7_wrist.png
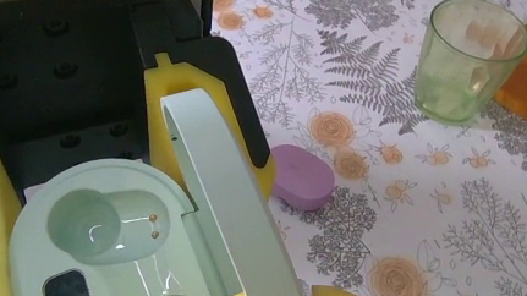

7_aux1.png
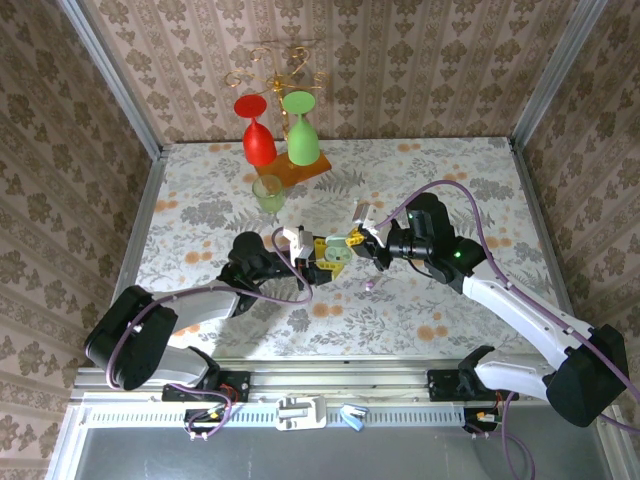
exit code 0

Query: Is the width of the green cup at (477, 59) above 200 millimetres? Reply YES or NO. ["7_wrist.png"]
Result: NO
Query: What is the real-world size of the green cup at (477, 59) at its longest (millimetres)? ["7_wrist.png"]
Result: 112
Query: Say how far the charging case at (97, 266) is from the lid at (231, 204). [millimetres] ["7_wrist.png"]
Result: 43
